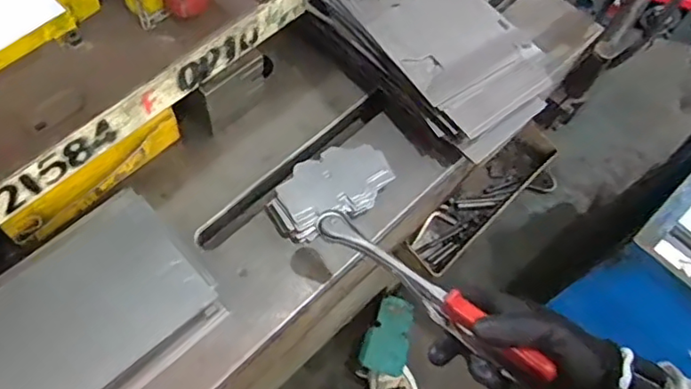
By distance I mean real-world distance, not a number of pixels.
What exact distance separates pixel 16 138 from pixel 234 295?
239mm

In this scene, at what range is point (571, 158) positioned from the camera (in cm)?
207.4

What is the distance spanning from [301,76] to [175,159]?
18.6 cm

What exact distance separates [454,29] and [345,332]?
35.93 inches

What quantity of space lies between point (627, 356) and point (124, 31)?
49.8cm

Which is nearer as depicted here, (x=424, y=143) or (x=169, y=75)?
(x=169, y=75)

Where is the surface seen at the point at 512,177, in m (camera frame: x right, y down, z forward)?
(0.273, -0.028, 0.968)

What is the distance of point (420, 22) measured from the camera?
0.645 metres

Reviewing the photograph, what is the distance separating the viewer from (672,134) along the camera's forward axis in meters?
1.995

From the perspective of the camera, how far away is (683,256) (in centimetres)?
137.4

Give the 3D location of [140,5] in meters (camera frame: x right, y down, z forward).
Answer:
(-0.189, -0.174, 0.521)

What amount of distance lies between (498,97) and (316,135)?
20.4cm

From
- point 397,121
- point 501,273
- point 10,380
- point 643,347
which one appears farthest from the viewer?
point 501,273

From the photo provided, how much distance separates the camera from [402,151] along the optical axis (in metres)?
0.660

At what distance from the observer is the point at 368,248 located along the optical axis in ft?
1.611

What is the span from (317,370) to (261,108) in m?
0.856

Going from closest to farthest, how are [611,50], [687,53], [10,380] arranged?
[10,380], [611,50], [687,53]

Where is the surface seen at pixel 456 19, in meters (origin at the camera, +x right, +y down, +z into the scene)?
(0.124, -0.198, 0.655)

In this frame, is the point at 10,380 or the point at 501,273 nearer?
the point at 10,380

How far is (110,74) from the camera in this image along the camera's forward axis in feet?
1.653

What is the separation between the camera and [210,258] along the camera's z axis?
569 mm

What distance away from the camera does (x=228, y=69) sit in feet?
1.877
